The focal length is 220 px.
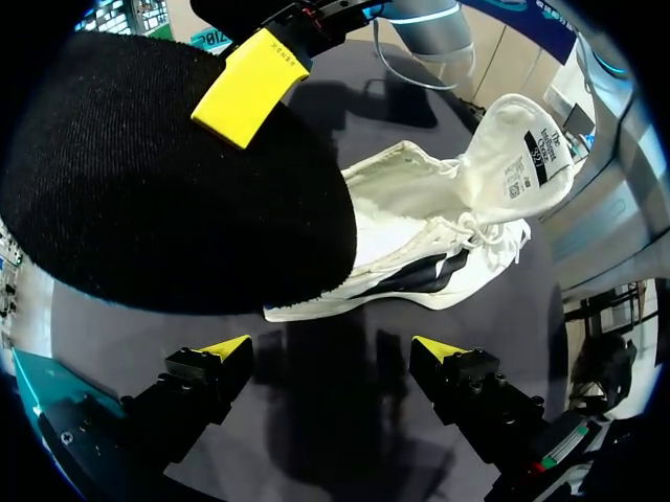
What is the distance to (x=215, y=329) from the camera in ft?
0.591

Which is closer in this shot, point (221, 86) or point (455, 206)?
point (221, 86)

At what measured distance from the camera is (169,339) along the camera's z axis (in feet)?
0.562

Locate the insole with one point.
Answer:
(158, 178)

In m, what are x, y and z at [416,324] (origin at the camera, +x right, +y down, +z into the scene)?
(0.077, 0.064, 0.190)

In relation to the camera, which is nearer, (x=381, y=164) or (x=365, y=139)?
(x=381, y=164)

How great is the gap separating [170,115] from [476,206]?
7.33 inches

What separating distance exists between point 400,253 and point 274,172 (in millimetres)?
70

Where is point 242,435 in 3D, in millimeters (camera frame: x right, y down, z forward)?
(-85, 168, 143)

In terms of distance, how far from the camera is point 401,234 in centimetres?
19.6

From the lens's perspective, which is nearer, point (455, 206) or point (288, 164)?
point (288, 164)

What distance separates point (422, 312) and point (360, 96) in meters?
0.377

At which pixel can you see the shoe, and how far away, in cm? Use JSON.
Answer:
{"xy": [419, 220], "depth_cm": 20.1}

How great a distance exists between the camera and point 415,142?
28.4cm

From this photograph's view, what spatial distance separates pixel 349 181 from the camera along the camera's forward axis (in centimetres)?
13.9

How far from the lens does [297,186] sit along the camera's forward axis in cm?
7.5

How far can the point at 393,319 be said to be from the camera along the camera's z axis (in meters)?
0.191

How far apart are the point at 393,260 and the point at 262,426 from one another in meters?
0.183

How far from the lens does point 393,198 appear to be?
0.555ft
